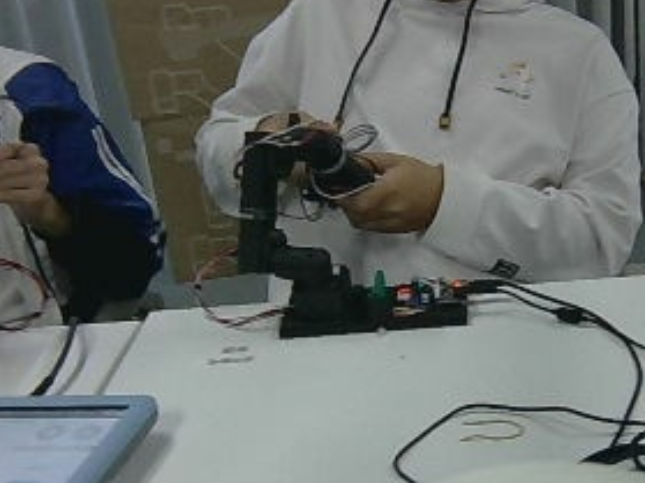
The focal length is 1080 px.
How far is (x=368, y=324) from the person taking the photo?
1110 millimetres

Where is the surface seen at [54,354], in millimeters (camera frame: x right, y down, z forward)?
(-274, 118, 1151)

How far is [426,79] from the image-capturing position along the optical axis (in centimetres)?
140.8

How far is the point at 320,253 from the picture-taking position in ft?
3.712

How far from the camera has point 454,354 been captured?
1031mm

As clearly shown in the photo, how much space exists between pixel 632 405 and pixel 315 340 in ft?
1.116

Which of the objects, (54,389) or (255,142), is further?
(255,142)

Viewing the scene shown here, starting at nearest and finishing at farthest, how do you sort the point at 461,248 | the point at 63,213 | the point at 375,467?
the point at 375,467
the point at 461,248
the point at 63,213

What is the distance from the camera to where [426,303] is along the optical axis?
1114 mm

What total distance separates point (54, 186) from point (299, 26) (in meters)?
0.389

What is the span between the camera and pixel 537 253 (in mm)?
1353

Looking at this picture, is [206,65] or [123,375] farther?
[206,65]

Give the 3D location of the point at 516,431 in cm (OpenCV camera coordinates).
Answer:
(16.4, 16.1, 89.7)

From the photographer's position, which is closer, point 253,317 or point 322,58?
point 253,317

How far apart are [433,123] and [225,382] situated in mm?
507

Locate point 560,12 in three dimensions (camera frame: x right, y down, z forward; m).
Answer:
(0.325, -0.313, 1.465)

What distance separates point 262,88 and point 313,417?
0.666 m

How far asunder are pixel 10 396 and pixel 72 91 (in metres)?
0.626

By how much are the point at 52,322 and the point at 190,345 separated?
211 millimetres

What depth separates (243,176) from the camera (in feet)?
3.824

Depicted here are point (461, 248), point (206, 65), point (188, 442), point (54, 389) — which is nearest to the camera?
point (188, 442)

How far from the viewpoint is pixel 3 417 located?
98.8 cm

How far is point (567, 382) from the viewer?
95.5 centimetres
